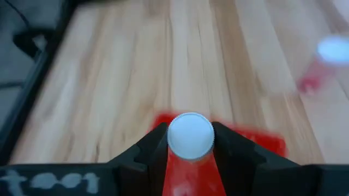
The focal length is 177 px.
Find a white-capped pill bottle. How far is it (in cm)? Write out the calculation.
Position in the image: (190, 135)
Endpoints: (191, 112), (191, 159)
Apparent size = 159 - 112 = 47 px
Actual size ≈ 2.6 cm
Distance from the camera = focal length * actual size / apparent size = 177 * 2.6 / 47 = 9.8 cm
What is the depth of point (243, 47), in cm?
25.6
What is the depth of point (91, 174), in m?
0.035
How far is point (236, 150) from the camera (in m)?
0.070
